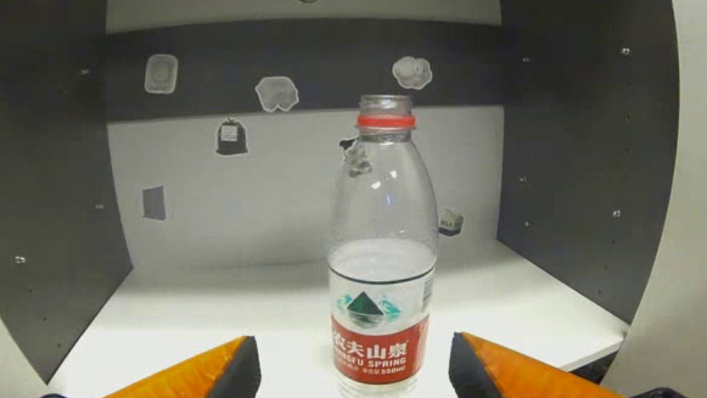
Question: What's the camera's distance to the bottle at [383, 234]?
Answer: Roughly 0.192 meters

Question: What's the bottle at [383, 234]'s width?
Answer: Roughly 0.058 meters

